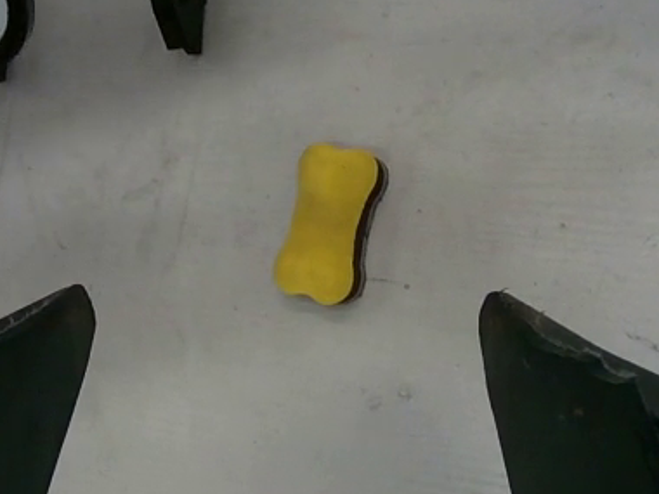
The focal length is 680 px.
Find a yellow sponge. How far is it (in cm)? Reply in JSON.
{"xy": [340, 182], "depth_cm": 31.0}
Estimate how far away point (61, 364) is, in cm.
13.5
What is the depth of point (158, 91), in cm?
38.1
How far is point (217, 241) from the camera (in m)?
0.355
